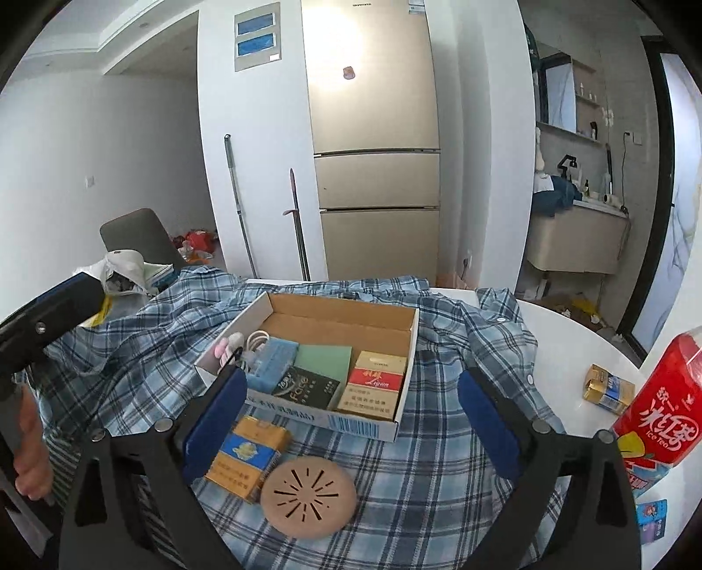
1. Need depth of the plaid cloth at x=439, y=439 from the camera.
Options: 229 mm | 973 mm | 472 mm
229 mm
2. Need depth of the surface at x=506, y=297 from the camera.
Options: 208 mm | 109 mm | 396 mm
396 mm
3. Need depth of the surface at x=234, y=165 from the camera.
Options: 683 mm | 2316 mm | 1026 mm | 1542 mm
1542 mm
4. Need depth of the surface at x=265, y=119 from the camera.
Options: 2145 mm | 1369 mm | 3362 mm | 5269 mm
1369 mm
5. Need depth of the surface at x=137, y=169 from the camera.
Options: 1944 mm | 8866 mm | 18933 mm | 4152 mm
1944 mm
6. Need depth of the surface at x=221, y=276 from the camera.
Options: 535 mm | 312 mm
535 mm
